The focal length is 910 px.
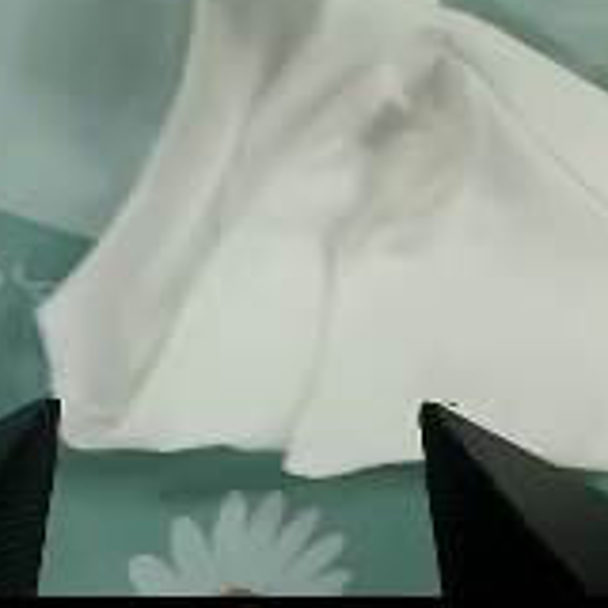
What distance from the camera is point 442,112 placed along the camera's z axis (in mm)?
366

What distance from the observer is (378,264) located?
1.214 feet

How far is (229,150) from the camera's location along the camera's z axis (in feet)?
1.05

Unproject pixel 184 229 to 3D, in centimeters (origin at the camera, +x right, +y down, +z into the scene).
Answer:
(-4.2, -2.6, 31.6)

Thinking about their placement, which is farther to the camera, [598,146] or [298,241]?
[598,146]

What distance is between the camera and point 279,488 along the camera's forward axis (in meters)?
0.36

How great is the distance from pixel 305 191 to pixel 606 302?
0.19 metres

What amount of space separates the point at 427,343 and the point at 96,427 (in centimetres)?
15.0

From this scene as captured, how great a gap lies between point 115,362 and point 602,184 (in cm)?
24.4

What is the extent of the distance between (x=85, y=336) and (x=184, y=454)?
0.06 m

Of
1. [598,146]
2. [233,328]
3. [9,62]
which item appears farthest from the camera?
[598,146]

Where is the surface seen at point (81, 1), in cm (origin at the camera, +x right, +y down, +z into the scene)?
(-7.0, -9.5, 28.2)

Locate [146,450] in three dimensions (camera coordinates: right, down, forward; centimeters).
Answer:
(-5.7, 5.3, 32.6)

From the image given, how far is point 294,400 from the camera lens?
1.178 ft

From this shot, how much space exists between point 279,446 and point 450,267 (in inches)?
4.18

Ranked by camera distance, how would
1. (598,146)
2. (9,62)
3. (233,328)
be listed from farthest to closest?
1. (598,146)
2. (233,328)
3. (9,62)

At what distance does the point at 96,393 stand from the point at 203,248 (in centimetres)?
6.2

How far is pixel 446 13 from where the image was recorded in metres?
0.36

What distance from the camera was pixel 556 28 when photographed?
1.304 feet

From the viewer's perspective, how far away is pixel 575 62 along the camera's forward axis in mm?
409

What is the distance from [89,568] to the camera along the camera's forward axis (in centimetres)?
32.3

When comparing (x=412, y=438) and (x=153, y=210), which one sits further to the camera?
(x=412, y=438)
